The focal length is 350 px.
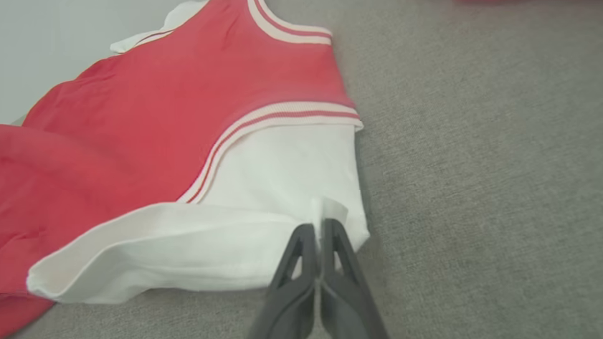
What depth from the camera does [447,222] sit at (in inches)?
5.62

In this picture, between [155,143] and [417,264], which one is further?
[155,143]

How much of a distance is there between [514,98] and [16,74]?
33.55 inches

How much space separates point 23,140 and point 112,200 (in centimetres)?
11.8

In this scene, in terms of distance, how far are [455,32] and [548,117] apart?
2.91 inches

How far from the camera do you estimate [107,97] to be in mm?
329

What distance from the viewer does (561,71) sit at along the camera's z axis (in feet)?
0.521

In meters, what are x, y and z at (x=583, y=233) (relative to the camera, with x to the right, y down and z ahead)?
(0.102, 0.023, 0.122)

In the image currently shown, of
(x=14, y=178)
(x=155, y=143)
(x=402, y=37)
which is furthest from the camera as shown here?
(x=14, y=178)

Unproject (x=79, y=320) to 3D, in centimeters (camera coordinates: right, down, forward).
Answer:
(-12.5, 8.5, 19.5)

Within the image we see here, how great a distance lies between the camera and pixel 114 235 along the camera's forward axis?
129 mm

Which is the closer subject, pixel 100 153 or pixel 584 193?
pixel 584 193

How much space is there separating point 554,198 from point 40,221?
312 millimetres

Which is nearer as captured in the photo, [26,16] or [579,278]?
[579,278]

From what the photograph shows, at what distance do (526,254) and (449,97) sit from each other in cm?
8.2

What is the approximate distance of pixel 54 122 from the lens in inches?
13.31

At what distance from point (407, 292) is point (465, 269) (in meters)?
0.024

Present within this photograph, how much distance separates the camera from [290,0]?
0.319 meters

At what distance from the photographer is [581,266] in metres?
0.117

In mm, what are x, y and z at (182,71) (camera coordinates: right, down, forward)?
(-96, -79, 298)

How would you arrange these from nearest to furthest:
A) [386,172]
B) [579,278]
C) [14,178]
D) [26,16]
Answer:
[579,278] → [386,172] → [14,178] → [26,16]

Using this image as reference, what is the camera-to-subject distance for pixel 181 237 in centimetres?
12.2

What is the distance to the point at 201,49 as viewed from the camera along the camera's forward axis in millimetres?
307
